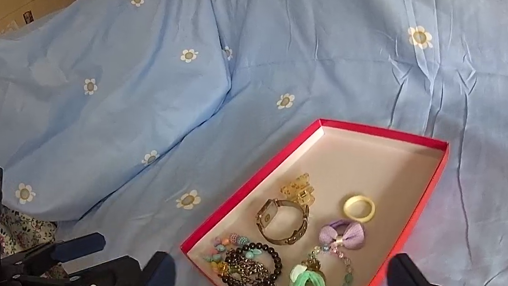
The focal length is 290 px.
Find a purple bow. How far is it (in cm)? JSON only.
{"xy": [351, 239], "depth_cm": 27.4}
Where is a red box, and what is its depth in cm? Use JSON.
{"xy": [346, 159], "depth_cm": 38.8}
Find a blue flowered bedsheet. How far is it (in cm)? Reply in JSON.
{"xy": [160, 90], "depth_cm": 70.1}
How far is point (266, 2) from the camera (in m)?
0.628
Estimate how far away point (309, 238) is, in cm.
30.7
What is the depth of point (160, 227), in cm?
44.2
